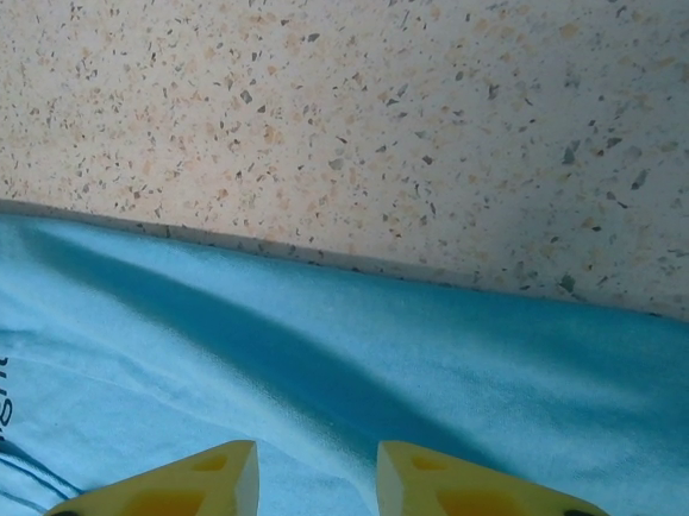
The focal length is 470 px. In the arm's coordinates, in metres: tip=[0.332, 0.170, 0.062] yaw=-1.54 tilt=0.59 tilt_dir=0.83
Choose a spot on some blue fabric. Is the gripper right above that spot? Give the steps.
Blue fabric: at (116, 353)
Spot straight below the gripper: (388, 398)
Offset right in the picture ≈ -0.109 m
Offset up in the picture ≈ 0.005 m
Picture right, in the arm's axes = (cos(yaw), sin(yaw)) = (cos(-1.54), sin(-1.54)) = (0.031, -1.000)
Picture up, in the arm's axes = (-sin(yaw), cos(yaw)) = (1.000, 0.031)
Move = offset right × picture right + offset up × picture up = -0.109 × (0.031, -1.000) + 0.005 × (1.000, 0.031) = (0.002, 0.109) m
Target = tip + move = (0.332, 0.170) + (0.002, 0.109) = (0.334, 0.279) m
Length of the move = √(0.002² + 0.109²) = 0.109 m
Lined up (within 0.02 m)? 0.109 ≥ 0.02, so no
